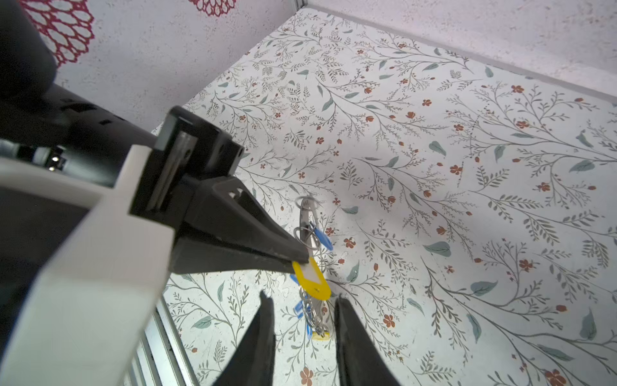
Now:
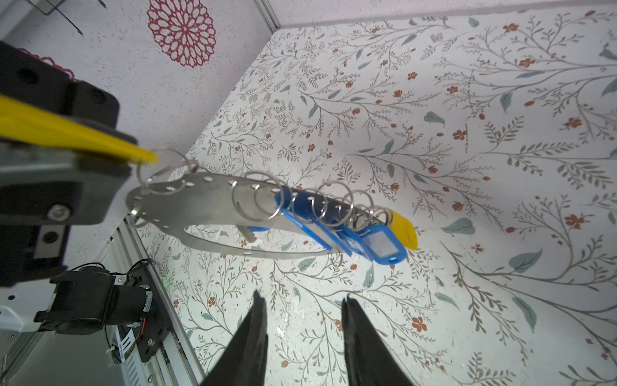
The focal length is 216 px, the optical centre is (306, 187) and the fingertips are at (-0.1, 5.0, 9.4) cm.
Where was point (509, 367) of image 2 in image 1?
[452, 366]
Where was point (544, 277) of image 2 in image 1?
[493, 303]
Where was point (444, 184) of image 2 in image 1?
[433, 209]
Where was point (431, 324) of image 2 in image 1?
[399, 323]
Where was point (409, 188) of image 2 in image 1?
[404, 204]
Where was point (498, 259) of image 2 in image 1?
[463, 282]
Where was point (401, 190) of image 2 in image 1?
[396, 204]
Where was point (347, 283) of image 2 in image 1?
[332, 274]
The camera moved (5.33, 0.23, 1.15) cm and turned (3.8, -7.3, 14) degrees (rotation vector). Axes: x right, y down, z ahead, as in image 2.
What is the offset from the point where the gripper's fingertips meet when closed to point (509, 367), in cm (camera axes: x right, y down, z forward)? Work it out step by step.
Same point in image 1: (452, 366)
Lens distortion: small, but non-square pixels can throw off triangulation
Depth ≈ 19.6 cm
Right of the camera ≈ 18.4 cm
Down from the camera ≈ 15.3 cm
Offset = (right, down, depth) − fingertips = (18.4, 15.3, 19.6) − (-0.1, 5.0, 9.4) = (18.5, 10.3, 10.2) cm
Between the fingers? no
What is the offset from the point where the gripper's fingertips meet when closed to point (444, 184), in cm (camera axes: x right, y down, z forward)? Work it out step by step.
Same point in image 1: (433, 209)
Lens distortion: small
With the camera's turn undone = (433, 209) rotated by (-3.8, 7.3, -14) degrees = (477, 188)
Disparity in x = 477 − 444 = 33 px
Pixels from centre = 477 − 306 = 171 px
Depth = (focal length × move right − pixels from centre × move ahead) / disparity = (216 × 5.33 − 171 × 1.15) / 33 = (1151.28 − 196.65) / 33 = 954.63 / 33 = 28.9 cm
Right of the camera = (x − centre x) × depth / focal length = (444 − 306) × 28.9 / 216 = 18.5 cm
Down from the camera = (y − centre y) × depth / focal length = (184 − 187) × 28.9 / 216 = -0.4 cm
Offset = (right, down, depth) − fingertips = (18.5, -0.4, 28.9) − (-0.1, 5.0, 9.4) = (18.6, -5.4, 19.5) cm
Between the fingers? no
